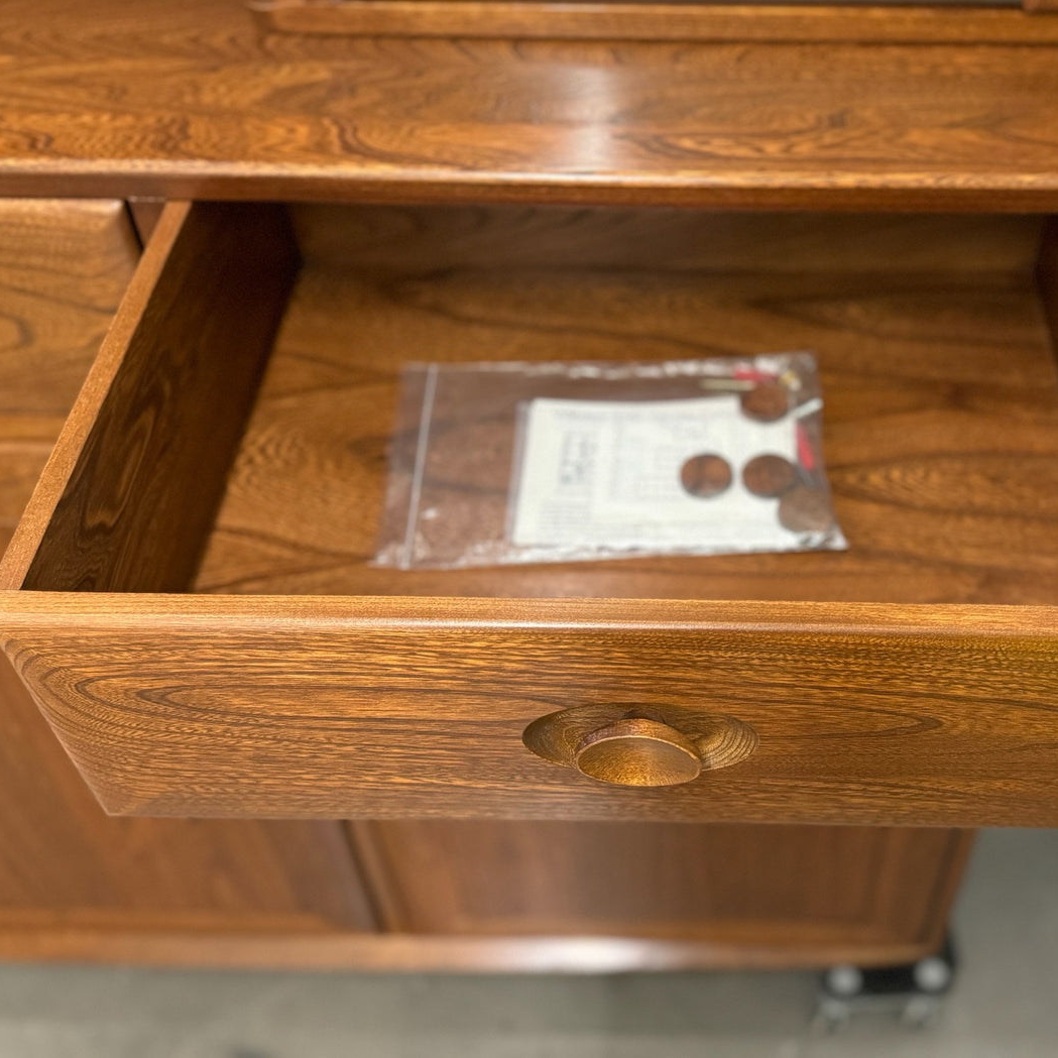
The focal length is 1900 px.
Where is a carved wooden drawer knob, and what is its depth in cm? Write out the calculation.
Pixel: (640, 742)
Opposite edges: (523, 739), (756, 744)
Size in pixels = √((756 - 523)² + (744 - 739)²) = 233 px
Actual size ≈ 7.4 cm
Depth = focal length × actual size / size in pixels = 1900 × 7.4 / 233 = 60.3 cm
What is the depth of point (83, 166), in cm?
66.1
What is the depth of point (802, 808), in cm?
62.7
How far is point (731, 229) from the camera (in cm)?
79.1
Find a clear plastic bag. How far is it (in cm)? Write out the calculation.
Pixel: (605, 462)
Opposite edges: (391, 471), (819, 449)
Size in pixels = √((819 - 391)² + (471 - 449)²) = 429 px
Actual size ≈ 16.8 cm
Depth = focal length × actual size / size in pixels = 1900 × 16.8 / 429 = 74.4 cm
